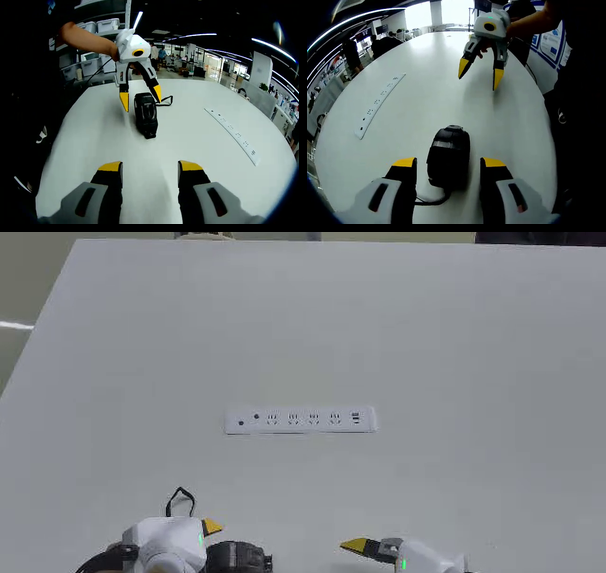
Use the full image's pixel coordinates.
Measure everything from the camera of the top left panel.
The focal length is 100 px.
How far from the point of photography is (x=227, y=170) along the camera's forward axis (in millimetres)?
141

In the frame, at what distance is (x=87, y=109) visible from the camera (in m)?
0.334

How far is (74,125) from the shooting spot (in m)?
0.251

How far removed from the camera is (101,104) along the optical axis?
36.3 cm

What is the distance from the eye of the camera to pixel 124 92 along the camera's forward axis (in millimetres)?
238

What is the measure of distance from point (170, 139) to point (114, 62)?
4.130 feet

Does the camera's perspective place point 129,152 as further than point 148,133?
No

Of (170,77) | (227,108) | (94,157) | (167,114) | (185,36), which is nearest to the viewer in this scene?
(94,157)

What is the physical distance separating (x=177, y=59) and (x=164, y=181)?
5.572 meters

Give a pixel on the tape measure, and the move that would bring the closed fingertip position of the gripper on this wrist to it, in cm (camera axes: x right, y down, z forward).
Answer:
(145,114), offset (-1.6, -6.3, 8.9)

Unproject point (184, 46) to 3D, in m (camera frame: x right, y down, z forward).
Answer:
(2.106, -4.430, 4.944)

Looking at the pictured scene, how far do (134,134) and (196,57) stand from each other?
19.739ft

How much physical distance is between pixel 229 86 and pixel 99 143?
216.71 inches

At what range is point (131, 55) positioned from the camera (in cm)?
19.4

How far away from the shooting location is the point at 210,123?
0.277m

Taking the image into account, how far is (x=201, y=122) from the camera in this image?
28.4 cm

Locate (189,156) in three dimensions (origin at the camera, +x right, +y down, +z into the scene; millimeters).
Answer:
(81, 89, 186)

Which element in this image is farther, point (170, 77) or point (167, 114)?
point (170, 77)
